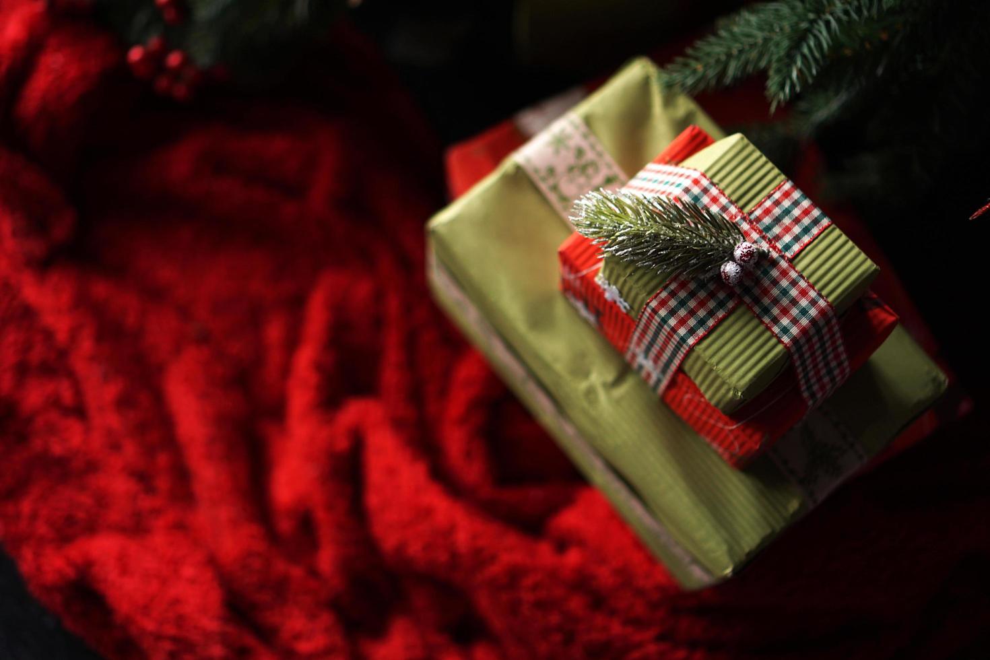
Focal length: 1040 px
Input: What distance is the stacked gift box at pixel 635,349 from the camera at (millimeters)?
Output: 615 mm
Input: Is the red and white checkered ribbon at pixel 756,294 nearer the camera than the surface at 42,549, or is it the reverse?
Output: the red and white checkered ribbon at pixel 756,294
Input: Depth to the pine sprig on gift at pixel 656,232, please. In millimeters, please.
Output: 525 mm
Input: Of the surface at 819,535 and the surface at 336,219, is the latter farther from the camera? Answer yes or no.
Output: yes
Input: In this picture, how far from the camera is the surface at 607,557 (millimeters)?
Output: 763 mm
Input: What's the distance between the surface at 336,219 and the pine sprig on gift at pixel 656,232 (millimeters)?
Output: 415 mm
